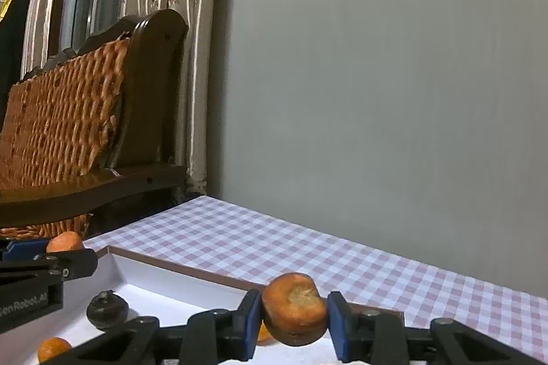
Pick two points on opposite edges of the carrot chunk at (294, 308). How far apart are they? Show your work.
Actual size ≈ 3.3 cm
Edges: (291, 272), (299, 346)
Apparent size = √((299 - 291)² + (346 - 272)²) = 74 px
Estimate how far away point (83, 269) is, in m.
0.183
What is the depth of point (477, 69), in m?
0.397
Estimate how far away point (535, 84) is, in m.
0.353
